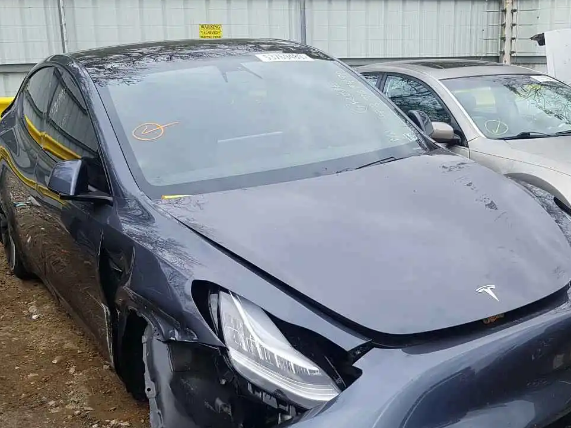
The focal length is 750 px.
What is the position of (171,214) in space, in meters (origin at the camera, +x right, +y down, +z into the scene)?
(-0.40, 0.00, 2.66)

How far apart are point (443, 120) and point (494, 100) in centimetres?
40

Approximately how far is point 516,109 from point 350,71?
1.81 metres

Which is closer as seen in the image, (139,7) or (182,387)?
(182,387)

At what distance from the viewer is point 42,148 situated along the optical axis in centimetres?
391

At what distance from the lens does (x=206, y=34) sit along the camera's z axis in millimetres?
10269

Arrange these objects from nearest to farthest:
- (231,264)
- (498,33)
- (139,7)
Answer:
(231,264) < (139,7) < (498,33)

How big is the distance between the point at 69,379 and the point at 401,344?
221 cm

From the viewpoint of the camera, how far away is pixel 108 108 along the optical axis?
3.26 metres

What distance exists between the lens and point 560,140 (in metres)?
4.91

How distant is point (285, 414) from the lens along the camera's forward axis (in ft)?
6.72

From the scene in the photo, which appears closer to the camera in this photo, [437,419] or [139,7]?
[437,419]

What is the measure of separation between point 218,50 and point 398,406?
8.03 ft

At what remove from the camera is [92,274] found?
9.96 feet

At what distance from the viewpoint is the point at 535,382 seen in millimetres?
2129

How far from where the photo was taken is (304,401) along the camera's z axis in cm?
202

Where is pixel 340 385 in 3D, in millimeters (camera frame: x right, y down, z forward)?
(151, 469, 2020)

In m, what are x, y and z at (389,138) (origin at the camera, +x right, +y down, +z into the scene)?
(0.49, -0.35, 3.47)

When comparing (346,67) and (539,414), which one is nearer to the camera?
(539,414)

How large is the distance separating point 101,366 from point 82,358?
0.17m

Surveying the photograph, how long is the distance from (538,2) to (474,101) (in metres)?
7.43

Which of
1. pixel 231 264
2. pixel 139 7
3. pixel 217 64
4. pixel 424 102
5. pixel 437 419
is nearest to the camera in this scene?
pixel 437 419

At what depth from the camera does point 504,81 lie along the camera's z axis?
18.4ft
